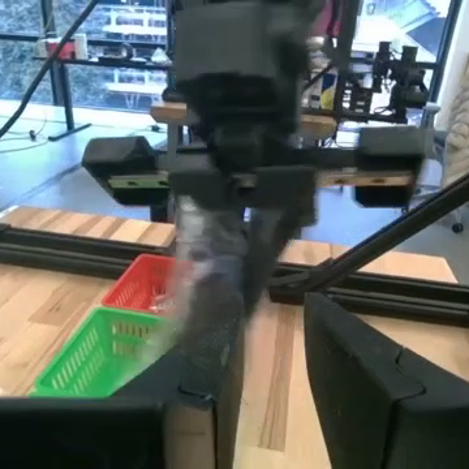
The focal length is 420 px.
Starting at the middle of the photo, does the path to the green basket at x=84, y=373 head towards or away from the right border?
Away from

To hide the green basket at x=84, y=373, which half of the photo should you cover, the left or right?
Left

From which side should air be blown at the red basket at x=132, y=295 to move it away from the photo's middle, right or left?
Right

